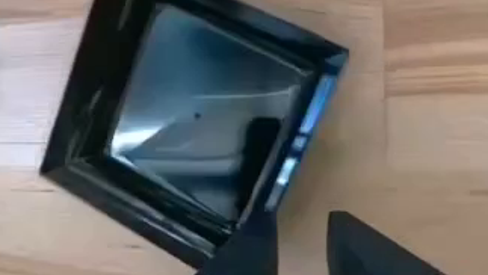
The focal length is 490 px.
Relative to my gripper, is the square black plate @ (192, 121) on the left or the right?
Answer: Hmm, left.
